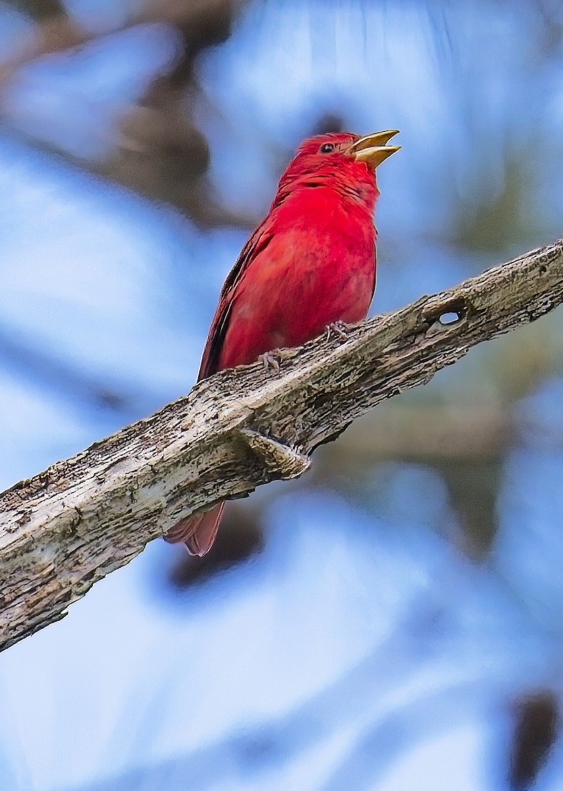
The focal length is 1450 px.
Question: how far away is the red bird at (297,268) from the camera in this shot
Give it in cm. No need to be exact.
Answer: 51

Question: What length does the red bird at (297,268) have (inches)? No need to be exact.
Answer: 6

